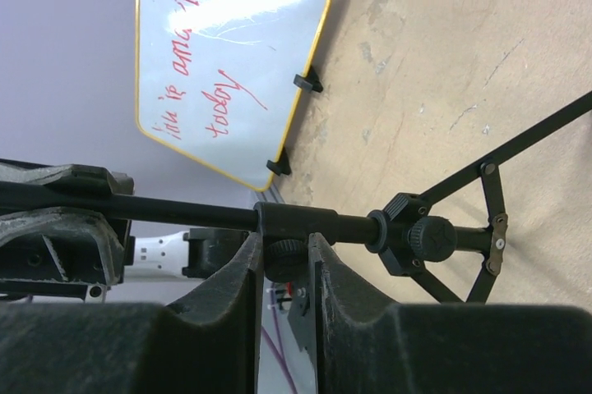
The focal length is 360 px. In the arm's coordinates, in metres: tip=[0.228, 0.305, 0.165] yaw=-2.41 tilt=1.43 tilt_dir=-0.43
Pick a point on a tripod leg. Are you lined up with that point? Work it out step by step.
Tripod leg: pixel (588, 102)
Going straight down, the gripper lands at: (287, 239)
Error right in the image: about 0.041 m
Error up in the image: about 0.068 m
Image right, in the arm's axes = (cos(yaw), sin(yaw)) = (cos(-2.41), sin(-2.41)) = (-0.744, -0.668)
Image up, in the arm's axes = (-sin(yaw), cos(yaw)) = (0.668, -0.744)
Move = error right * image right + error up * image up = 0.041 * (-0.744, -0.668) + 0.068 * (0.668, -0.744) = (0.015, -0.078) m
Goal = tip + move = (0.228, 0.305) + (0.015, -0.078) = (0.243, 0.227) m
Length of the move = sqrt(0.015^2 + (-0.078)^2) = 0.079 m
Lined up (within 0.02 m)? 0.079 >= 0.02, so no
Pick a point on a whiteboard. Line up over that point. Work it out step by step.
Whiteboard: pixel (224, 49)
Going straight down, the gripper lands at: (287, 239)
Error right in the image: about -0.307 m
Error up in the image: about 0.314 m
Image right, in the arm's axes = (cos(yaw), sin(yaw)) = (cos(-2.41), sin(-2.41)) = (-0.744, -0.668)
Image up, in the arm's axes = (-sin(yaw), cos(yaw)) = (0.668, -0.744)
Move = error right * image right + error up * image up = -0.307 * (-0.744, -0.668) + 0.314 * (0.668, -0.744) = (0.438, -0.029) m
Goal = tip + move = (0.228, 0.305) + (0.438, -0.029) = (0.666, 0.276) m
Length of the move = sqrt(0.438^2 + (-0.029)^2) = 0.439 m
Lined up to begin with (within 0.02 m)? 0.439 >= 0.02, so no
